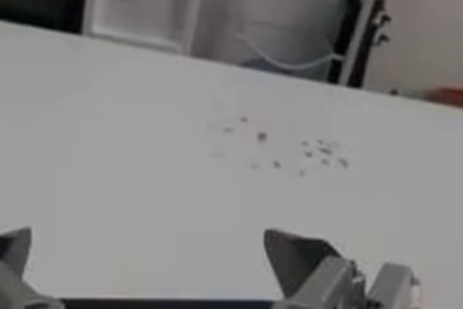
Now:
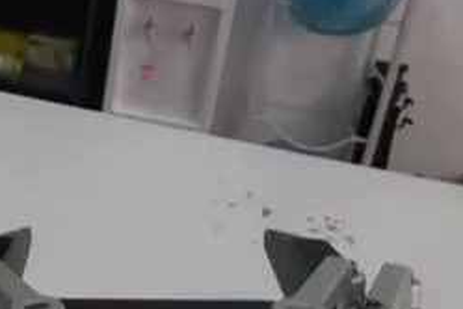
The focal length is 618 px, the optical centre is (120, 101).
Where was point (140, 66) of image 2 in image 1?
out of view
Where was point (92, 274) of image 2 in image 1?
[96, 204]
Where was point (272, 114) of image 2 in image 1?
[252, 33]
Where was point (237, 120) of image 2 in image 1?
[217, 39]
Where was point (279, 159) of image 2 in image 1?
[271, 83]
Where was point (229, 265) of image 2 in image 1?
[229, 191]
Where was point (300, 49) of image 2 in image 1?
out of view
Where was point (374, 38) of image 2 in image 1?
out of view
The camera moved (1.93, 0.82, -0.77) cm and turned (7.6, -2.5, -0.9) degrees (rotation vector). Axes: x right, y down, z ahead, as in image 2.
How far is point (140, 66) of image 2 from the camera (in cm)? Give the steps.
In image 1: out of view, so can't triangulate
Depth by eye ≈ 164.2 cm
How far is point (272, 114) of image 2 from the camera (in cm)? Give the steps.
In image 1: (252, 33)
Lens distortion: small
Without the rotation = (252, 33) rotated by (-7.6, 2.5, 0.9) degrees = (280, 117)
Parallax in x = 280 - 272 = 8 px, too small to triangulate
Depth by eye ≈ 197.8 cm
